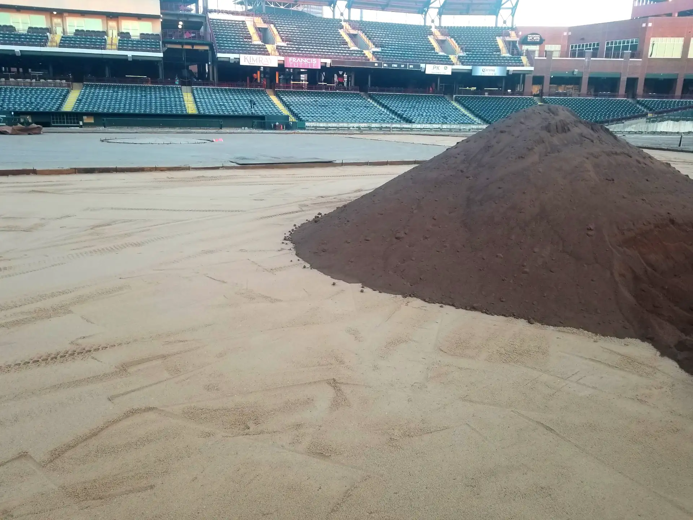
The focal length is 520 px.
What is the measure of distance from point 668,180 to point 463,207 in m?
2.81

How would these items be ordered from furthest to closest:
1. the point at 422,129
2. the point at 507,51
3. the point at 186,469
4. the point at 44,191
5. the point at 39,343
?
1. the point at 507,51
2. the point at 422,129
3. the point at 44,191
4. the point at 39,343
5. the point at 186,469

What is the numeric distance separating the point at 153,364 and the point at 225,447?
1309 mm

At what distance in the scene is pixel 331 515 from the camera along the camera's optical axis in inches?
108

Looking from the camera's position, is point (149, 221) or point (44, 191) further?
point (44, 191)

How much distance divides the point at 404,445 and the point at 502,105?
49.5m

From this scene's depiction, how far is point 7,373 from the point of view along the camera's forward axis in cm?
402

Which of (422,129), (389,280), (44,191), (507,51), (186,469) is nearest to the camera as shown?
(186,469)

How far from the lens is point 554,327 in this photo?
5.06 metres

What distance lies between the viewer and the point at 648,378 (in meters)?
4.20

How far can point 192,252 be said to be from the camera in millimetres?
7352

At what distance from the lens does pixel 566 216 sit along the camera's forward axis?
237 inches

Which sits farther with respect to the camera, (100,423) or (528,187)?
(528,187)

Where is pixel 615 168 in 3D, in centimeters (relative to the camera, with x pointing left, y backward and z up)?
(-347, -672, 118)

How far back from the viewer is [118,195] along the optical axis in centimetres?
1141

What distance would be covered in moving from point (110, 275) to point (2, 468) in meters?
3.58

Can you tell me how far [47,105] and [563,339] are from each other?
124 feet

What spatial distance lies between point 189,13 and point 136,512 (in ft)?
167

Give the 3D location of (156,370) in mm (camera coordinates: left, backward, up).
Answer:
(1497, -4125, -873)

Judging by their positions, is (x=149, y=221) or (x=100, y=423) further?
(x=149, y=221)

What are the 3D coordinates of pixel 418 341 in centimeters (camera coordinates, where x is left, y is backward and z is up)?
(-65, -475, -74)

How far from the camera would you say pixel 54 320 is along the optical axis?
500cm

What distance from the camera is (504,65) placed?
48938mm
